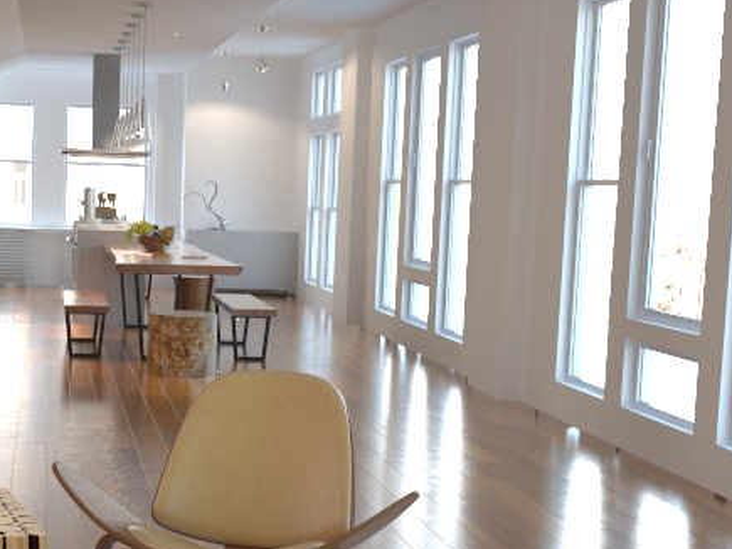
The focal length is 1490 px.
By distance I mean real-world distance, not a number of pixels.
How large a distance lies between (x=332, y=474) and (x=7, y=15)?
322 inches

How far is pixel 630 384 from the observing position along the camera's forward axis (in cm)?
772

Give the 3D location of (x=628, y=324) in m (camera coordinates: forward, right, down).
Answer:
(7.67, 1.29, 0.25)

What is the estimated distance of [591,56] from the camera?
8581 mm

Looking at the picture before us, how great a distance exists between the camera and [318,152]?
54.9ft

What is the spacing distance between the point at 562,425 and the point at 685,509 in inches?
84.0

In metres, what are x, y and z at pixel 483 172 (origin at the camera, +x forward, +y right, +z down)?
(9.76, 0.74, -0.64)

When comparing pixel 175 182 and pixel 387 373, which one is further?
pixel 175 182

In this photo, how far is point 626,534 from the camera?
5.72 metres

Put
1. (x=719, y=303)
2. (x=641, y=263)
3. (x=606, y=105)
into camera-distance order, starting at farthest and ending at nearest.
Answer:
(x=606, y=105)
(x=641, y=263)
(x=719, y=303)

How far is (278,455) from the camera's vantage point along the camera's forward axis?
4.12 m

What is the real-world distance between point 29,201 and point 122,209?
1116 mm

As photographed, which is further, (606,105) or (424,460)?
(606,105)

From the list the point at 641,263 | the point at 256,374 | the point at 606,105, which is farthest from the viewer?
the point at 606,105

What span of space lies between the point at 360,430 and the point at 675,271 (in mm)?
1770

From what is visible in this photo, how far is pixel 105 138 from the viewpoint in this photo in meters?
15.1

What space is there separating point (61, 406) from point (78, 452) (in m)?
1.40

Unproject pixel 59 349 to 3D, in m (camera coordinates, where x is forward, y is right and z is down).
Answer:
(10.93, -2.27, 0.55)

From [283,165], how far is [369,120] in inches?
157

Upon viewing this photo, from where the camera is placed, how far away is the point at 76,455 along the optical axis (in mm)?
6727

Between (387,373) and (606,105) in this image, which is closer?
(606,105)

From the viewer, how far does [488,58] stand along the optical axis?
32.0 feet

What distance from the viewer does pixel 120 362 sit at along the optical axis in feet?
33.7
